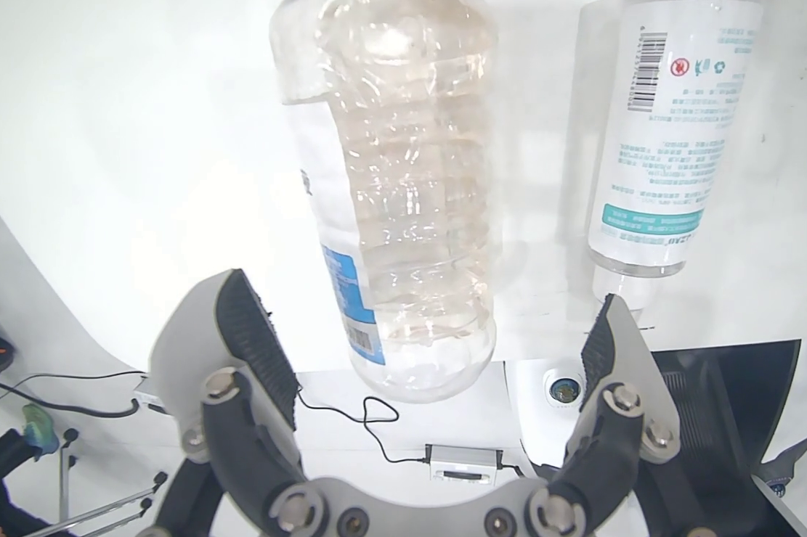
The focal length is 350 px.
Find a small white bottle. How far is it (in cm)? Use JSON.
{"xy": [687, 36], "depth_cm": 9.1}
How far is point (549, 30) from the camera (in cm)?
12.3
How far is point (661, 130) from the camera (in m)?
0.105
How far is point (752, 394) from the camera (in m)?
0.591
